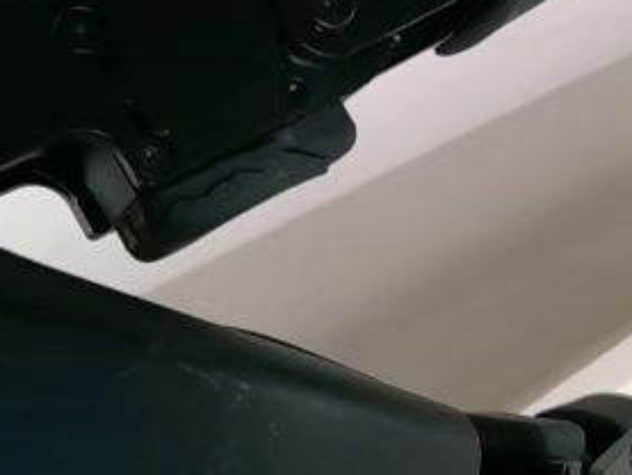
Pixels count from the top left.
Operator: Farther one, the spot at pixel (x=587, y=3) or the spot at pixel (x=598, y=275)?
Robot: spot at pixel (x=598, y=275)
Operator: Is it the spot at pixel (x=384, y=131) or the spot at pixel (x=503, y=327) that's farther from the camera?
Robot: spot at pixel (x=503, y=327)
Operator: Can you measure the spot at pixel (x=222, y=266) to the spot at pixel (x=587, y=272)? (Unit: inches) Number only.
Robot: 19.5
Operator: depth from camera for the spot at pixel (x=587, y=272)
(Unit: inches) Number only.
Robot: 43.9
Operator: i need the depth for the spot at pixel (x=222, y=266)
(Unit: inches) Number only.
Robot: 34.5
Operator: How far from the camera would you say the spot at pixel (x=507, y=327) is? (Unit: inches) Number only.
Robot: 43.1
